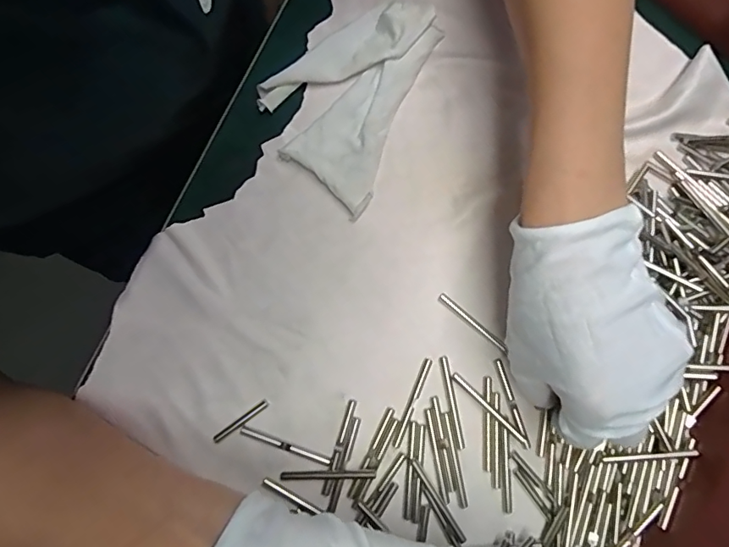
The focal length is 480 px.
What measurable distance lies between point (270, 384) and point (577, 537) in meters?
0.196

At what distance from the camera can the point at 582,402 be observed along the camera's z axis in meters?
0.207

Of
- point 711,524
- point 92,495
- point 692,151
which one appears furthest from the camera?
point 692,151

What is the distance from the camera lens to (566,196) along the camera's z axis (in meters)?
0.203

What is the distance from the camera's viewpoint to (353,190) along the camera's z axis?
0.296m

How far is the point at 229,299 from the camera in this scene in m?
0.293

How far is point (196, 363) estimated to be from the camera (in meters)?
0.288

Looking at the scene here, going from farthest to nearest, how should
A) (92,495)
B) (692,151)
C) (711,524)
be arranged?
(692,151) → (711,524) → (92,495)

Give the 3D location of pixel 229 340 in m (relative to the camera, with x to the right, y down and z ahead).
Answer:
(-0.078, 0.039, 0.289)

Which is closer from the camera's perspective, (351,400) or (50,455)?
(50,455)

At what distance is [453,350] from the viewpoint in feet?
0.943

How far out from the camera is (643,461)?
265mm

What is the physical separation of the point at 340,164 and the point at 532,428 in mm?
197

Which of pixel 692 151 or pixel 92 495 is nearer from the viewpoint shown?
pixel 92 495

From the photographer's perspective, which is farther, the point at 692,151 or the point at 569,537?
the point at 692,151

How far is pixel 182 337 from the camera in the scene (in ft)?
0.952

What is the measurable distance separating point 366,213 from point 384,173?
0.094 ft

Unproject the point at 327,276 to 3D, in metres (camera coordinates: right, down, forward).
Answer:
(-0.022, 0.002, 0.297)

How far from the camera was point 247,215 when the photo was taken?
299mm

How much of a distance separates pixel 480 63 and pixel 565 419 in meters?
0.225

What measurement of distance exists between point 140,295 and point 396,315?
5.91 inches

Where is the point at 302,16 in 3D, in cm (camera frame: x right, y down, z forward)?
(-3.9, -16.6, 31.6)

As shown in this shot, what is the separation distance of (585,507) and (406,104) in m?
0.266
